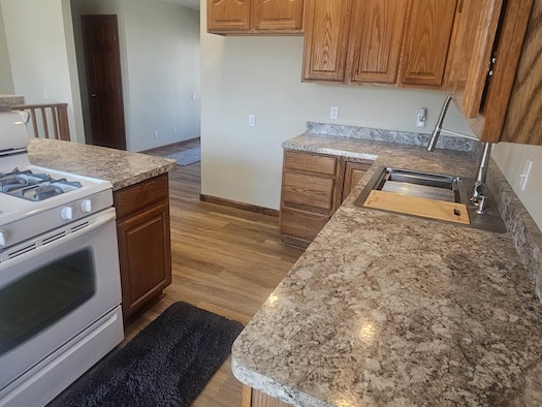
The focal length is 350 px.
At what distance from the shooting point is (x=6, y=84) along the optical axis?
15.6 ft

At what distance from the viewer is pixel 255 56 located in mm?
3385

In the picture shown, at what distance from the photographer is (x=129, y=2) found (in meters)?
5.16

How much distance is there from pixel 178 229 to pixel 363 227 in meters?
2.45

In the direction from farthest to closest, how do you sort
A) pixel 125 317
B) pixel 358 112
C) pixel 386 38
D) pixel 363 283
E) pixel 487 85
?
pixel 358 112 → pixel 386 38 → pixel 125 317 → pixel 363 283 → pixel 487 85

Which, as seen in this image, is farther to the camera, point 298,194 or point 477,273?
point 298,194

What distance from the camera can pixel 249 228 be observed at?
351 cm

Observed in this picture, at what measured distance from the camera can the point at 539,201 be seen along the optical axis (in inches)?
45.4

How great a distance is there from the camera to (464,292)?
37.8 inches

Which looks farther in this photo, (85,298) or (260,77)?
(260,77)

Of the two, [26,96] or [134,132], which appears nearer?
[26,96]

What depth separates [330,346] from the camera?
0.74 m

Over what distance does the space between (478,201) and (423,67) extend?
1345mm

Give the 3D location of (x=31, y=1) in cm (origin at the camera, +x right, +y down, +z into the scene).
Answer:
(-306, -258, 428)

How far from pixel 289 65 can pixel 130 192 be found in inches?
83.6

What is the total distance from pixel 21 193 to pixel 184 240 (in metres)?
1.84

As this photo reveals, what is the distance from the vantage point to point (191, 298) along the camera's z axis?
244cm

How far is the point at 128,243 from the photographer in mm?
1895

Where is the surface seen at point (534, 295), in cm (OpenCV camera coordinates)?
(68, 24, 96)

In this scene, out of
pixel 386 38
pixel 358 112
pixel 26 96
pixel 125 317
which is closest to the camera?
pixel 125 317

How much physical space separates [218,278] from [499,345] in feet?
6.96

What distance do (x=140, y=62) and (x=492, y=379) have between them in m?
6.10

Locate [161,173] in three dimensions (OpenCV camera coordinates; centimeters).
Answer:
(-63, -18, 201)
